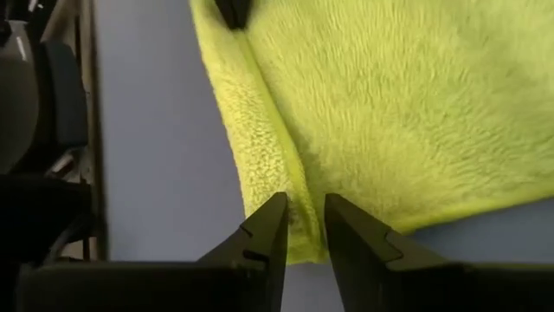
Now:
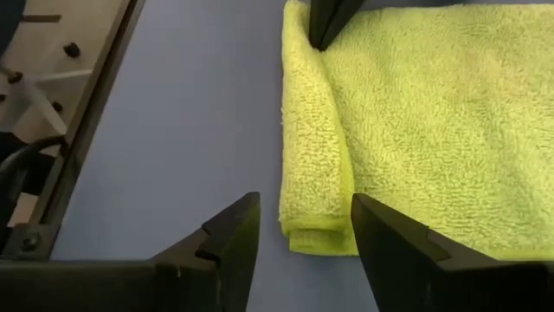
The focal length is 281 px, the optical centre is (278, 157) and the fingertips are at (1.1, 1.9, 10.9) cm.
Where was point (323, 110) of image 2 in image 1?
[252, 112]
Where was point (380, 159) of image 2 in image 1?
[331, 125]
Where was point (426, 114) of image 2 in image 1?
[376, 43]
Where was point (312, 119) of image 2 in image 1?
[244, 128]
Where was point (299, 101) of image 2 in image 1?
[228, 112]
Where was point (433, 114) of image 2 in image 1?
[384, 39]
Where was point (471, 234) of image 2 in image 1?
[473, 180]
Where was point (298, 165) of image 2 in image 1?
[247, 186]
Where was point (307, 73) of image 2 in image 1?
[227, 75]
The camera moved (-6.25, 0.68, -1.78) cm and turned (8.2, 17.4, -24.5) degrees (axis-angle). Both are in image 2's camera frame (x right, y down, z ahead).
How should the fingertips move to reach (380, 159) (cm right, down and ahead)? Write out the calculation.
Match in image 1: (331, 125)
Lens distortion: small
Without the rotation = (331, 125) rotated by (-8.2, -17.4, 24.5) degrees = (247, 171)
Shift in x = 247 - 380 = -133 px
Pixels from centre = 247 - 278 = -31 px
Depth = (focal length × move right - pixels from centre × move ahead) / shift = (281 × (-6.25) - (-31) × (-1.78)) / (-133) = (-1756.25 - 55.18) / (-133) = -1811.43 / (-133) = 13.6 cm
Right of the camera = (x - centre x) × depth / focal length = (380 - 278) × 13.6 / 281 = 4.9 cm
Down from the camera = (y - centre y) × depth / focal length = (159 - 157) × 13.6 / 281 = 0.1 cm
Offset = (right, down, depth) - fingertips = (4.9, 0.1, 13.6) - (1.1, 1.9, 10.9) = (3.8, -1.8, 2.7) cm
If I closed now, would that point be between the fingertips? no
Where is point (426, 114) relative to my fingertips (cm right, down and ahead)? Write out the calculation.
Match in image 1: (376, 43)
Lens distortion: small
Without the rotation = (376, 43) rotated by (-8.2, -17.4, 24.5) degrees = (313, 121)
Shift in x = 313 - 426 = -113 px
Pixels from centre = 313 - 278 = 35 px
Depth = (focal length × move right - pixels from centre × move ahead) / shift = (281 × (-6.25) - 35 × (-1.78)) / (-113) = (-1756.25 - (-62.3)) / (-113) = -1693.95 / (-113) = 15.0 cm
Right of the camera = (x - centre x) × depth / focal length = (426 - 278) × 15.0 / 281 = 7.9 cm
Down from the camera = (y - centre y) × depth / focal length = (114 - 157) × 15.0 / 281 = -2.3 cm
Offset = (right, down, depth) - fingertips = (7.9, -2.3, 15.0) - (1.1, 1.9, 10.9) = (6.8, -4.2, 4.1) cm
If I closed now, would that point be between the fingertips? no
